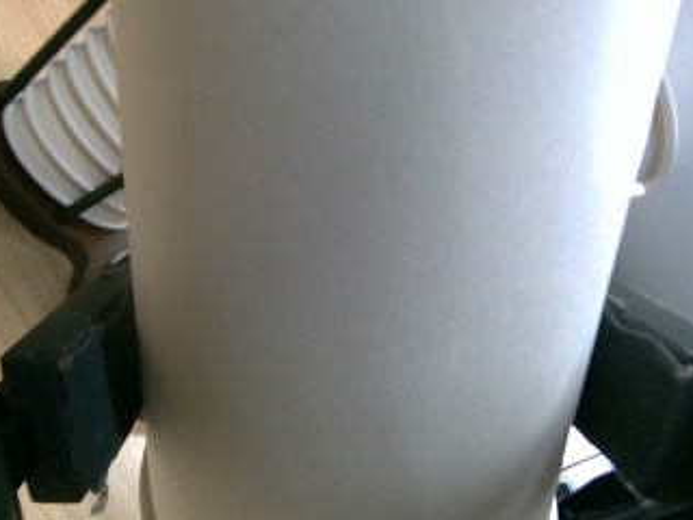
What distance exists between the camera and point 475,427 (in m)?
0.062

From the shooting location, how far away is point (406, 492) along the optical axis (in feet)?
0.207

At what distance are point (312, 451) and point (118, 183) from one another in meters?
0.199

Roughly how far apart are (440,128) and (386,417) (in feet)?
0.114

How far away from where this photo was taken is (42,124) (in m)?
0.206

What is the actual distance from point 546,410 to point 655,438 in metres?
0.016

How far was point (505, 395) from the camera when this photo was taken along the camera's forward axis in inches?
2.46

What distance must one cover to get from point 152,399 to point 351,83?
0.185ft

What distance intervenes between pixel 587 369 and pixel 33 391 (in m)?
0.084

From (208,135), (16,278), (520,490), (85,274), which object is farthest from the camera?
(85,274)

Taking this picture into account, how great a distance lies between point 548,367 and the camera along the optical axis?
0.065 metres

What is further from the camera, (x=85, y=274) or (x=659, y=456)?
(x=85, y=274)

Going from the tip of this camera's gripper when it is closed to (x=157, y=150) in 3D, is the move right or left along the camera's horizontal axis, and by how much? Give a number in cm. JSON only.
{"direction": "left", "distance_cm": 2.2}

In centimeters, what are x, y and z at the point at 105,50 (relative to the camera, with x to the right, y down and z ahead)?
(-11.0, -9.6, 20.5)

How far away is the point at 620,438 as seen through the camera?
0.075 m

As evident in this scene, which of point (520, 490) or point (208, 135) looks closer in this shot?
point (208, 135)

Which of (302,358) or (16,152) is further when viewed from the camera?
(16,152)

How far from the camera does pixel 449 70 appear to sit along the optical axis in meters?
0.046

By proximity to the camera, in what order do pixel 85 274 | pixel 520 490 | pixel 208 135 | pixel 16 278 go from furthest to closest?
pixel 85 274 > pixel 16 278 > pixel 520 490 > pixel 208 135

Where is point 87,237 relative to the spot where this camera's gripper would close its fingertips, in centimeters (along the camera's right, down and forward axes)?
(-13.2, -1.8, 11.9)

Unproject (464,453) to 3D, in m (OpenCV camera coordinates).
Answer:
(0.015, 0.026, 0.063)

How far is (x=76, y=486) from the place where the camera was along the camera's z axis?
0.207 feet

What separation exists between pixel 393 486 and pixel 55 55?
243mm

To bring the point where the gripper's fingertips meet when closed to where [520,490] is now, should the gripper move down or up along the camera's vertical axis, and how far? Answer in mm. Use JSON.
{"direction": "down", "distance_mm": 27}

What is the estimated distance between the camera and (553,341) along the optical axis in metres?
0.063

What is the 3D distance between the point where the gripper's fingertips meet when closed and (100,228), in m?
0.185

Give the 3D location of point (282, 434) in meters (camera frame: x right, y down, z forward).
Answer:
(-0.008, 0.023, 0.060)
